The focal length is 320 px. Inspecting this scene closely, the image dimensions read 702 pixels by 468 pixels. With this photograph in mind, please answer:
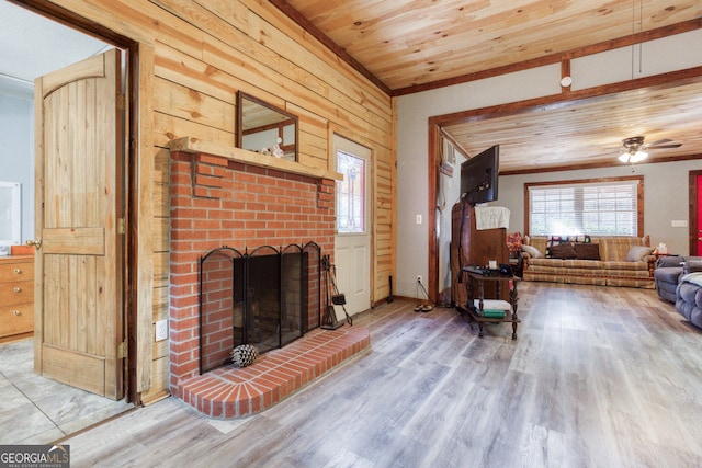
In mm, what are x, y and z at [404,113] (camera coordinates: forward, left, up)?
(4461, -732, 1661)

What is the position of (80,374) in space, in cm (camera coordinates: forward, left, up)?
(197, 164, -85)

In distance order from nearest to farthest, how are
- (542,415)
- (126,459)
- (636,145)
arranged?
(126,459) → (542,415) → (636,145)

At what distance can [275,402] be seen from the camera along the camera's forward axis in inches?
71.9

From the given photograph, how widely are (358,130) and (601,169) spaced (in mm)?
6970

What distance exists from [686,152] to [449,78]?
20.3ft

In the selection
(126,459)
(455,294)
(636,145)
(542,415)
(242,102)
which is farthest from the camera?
(636,145)

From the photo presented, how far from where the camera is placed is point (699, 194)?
6738 millimetres

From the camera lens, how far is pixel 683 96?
3.95 m

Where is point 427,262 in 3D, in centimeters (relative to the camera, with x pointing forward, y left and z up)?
(421, -99, -37)

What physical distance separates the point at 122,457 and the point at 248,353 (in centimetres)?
78

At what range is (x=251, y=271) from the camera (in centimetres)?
230

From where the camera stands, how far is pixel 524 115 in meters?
4.52

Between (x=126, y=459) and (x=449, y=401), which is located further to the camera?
(x=449, y=401)

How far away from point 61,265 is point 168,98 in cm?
124

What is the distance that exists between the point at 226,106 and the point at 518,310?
3.95 m

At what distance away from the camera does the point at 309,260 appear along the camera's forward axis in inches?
110

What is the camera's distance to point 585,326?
3.43 meters

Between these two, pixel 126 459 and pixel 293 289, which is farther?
pixel 293 289

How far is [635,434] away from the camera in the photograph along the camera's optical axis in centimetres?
158

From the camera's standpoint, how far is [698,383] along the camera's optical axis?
2.11m

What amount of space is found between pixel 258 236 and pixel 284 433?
1.26 m

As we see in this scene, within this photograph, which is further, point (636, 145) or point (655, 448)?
point (636, 145)
